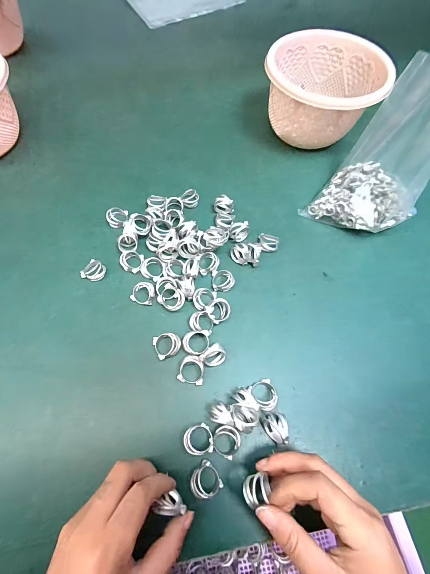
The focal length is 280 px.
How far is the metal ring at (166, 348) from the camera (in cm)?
27.1
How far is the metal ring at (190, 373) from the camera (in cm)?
26.1
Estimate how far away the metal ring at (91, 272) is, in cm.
30.6
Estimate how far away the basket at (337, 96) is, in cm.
37.4
